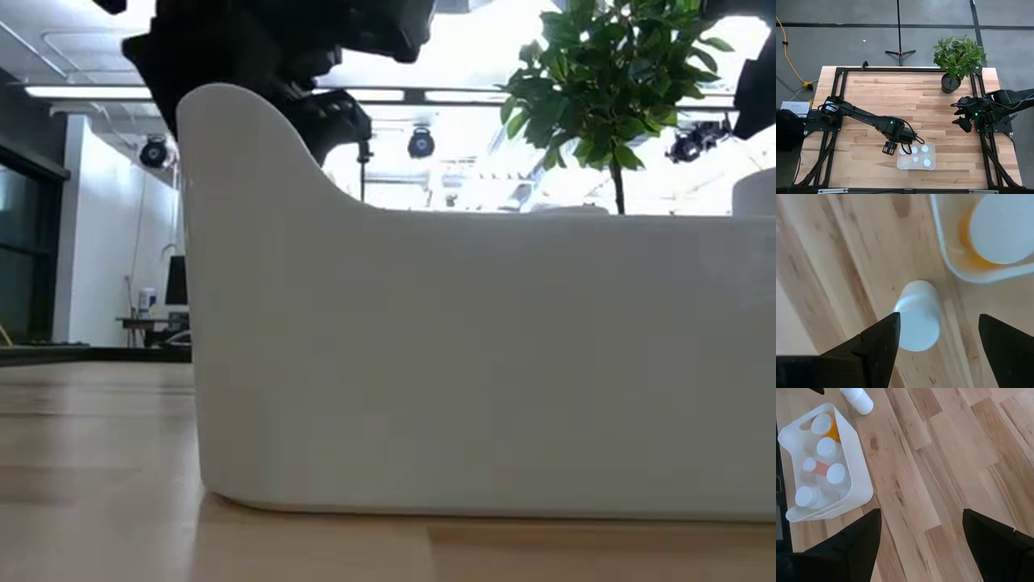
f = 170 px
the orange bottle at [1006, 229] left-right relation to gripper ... right
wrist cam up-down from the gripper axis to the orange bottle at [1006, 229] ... up: 5.5 centimeters
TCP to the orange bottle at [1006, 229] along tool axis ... 1.4 centimeters
